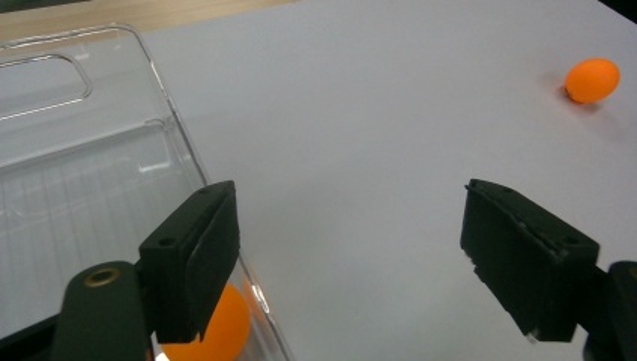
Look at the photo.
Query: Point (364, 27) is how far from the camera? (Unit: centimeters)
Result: 34 cm
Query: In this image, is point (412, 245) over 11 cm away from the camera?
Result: yes
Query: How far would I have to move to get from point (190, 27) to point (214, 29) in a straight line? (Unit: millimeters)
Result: 22 mm
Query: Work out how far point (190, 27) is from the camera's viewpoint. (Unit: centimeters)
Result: 30 cm
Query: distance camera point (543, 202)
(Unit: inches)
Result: 10 in
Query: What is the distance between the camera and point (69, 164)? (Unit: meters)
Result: 0.22 m
